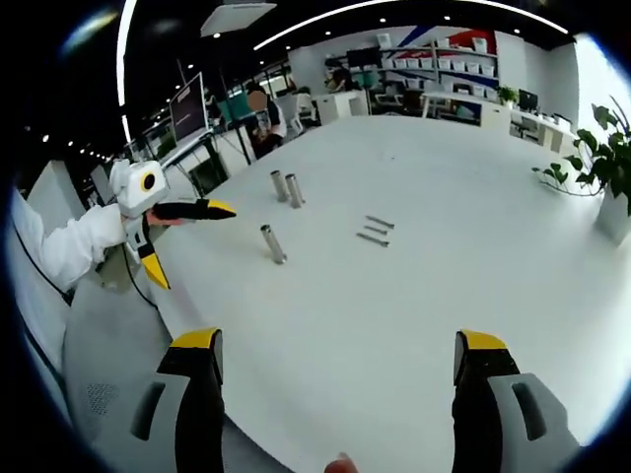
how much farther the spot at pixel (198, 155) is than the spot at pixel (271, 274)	131.7 cm
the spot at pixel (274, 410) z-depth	14.8 cm
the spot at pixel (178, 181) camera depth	109.1 cm
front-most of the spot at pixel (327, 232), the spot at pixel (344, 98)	the spot at pixel (327, 232)
